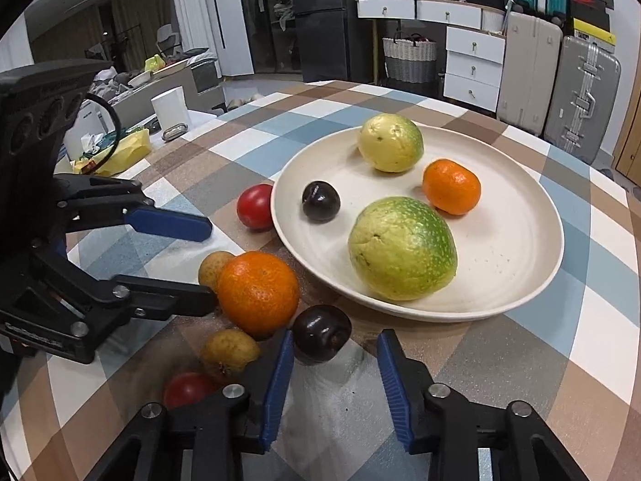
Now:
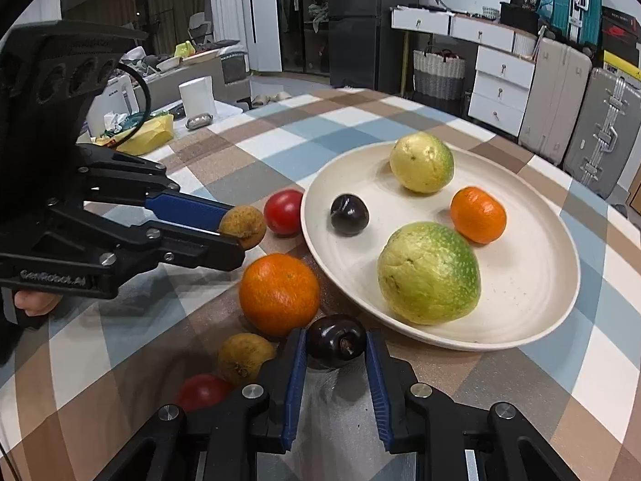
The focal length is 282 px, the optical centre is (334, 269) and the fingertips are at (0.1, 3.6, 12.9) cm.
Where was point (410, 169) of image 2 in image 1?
[378, 149]
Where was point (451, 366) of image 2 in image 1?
[437, 339]
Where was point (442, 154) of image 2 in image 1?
[409, 131]
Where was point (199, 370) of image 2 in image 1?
[184, 368]
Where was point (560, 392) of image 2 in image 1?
[556, 356]
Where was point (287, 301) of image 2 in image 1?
[264, 298]
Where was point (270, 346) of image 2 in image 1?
[252, 342]
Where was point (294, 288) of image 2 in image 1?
[270, 284]
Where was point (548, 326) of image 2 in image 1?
[534, 288]
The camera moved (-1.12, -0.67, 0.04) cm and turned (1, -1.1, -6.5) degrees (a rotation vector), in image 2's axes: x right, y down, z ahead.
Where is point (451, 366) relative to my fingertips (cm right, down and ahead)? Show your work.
In image 1: (437, 339)
Lens distortion: too large to triangulate
Estimated depth ≈ 14.2 cm
Right of the camera ≈ 6.6 cm
Down from the camera ≈ 5.4 cm
From the fingertips = (right, down, depth) - fingertips = (6.6, 5.4, 14.2) - (0.1, 3.6, 12.9) = (6.5, 1.8, 1.3) cm
Would closing now pinch that exact spot? no
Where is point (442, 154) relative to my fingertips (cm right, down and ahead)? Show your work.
In image 1: (409, 131)
Lens distortion: too large to triangulate
Estimated depth ≈ 20.3 cm
Right of the camera ≈ 8.8 cm
Down from the camera ≈ -9.4 cm
From the fingertips = (right, down, depth) - fingertips = (8.8, -9.4, 20.3) - (0.1, 3.6, 12.9) = (8.7, -13.0, 7.4) cm
Would closing now pinch that exact spot? no
